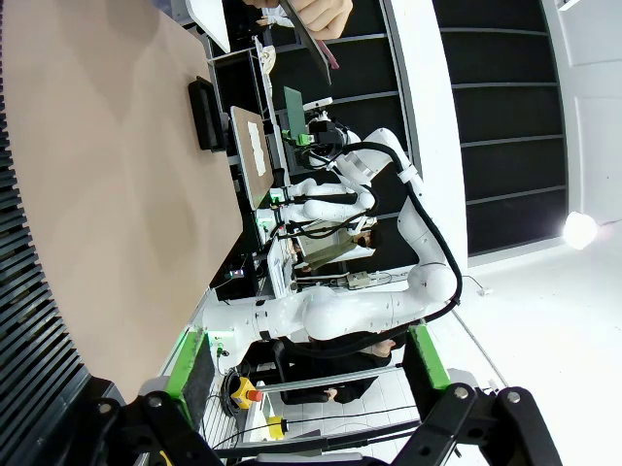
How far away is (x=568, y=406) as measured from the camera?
2.214 m

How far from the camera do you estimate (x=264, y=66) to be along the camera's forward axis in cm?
389.2

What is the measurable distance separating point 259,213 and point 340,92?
3.117m

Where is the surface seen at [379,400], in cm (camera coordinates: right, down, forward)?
(66.0, 154.5, 306.5)

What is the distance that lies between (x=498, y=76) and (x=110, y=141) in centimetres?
535.7

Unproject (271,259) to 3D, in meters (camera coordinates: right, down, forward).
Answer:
(-0.242, 0.135, 2.202)

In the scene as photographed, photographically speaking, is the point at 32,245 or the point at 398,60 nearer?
the point at 32,245

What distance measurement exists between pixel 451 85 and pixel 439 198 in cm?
160.1

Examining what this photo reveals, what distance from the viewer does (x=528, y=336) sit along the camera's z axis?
3216 mm

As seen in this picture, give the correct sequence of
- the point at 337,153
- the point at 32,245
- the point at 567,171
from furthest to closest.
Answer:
1. the point at 567,171
2. the point at 337,153
3. the point at 32,245

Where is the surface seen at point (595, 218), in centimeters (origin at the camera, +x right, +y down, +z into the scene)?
(446.8, -30.3, 421.9)

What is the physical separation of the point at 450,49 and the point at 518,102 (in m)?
1.333

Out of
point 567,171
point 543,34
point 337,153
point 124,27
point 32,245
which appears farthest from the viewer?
point 567,171

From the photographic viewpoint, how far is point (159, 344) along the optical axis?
439 millimetres

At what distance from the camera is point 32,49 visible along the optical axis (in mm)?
234

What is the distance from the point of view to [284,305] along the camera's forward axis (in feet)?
3.201

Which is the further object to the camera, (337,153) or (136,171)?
(337,153)

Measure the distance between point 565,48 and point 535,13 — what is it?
72.2cm

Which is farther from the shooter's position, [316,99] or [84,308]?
[316,99]

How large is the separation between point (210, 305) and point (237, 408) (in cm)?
35.7

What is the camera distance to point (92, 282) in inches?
12.73

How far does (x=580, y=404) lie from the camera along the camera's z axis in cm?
217.3

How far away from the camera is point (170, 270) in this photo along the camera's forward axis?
1.722 ft
